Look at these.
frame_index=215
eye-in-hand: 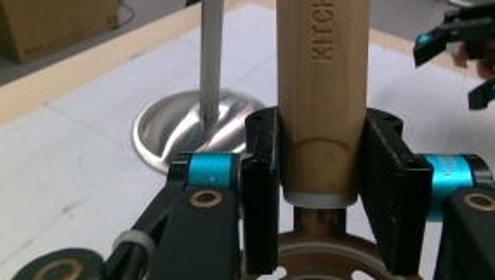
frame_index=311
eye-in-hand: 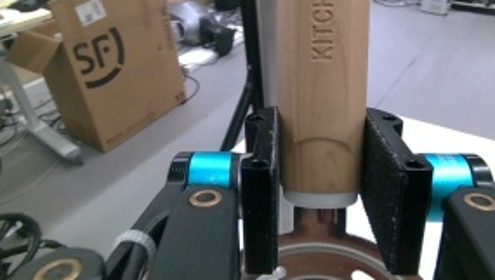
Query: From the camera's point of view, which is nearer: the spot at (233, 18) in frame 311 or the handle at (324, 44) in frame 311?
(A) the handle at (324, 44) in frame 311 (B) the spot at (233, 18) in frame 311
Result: A
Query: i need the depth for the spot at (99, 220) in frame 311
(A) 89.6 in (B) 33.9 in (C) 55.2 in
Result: C
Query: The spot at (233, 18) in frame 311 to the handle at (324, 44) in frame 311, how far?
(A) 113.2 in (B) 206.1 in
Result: A
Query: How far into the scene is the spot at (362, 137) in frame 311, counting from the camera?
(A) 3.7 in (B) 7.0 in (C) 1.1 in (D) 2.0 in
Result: A
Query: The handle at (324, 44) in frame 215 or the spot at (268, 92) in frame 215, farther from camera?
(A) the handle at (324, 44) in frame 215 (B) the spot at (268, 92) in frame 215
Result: B
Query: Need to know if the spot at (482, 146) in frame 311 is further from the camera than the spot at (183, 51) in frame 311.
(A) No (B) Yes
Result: A
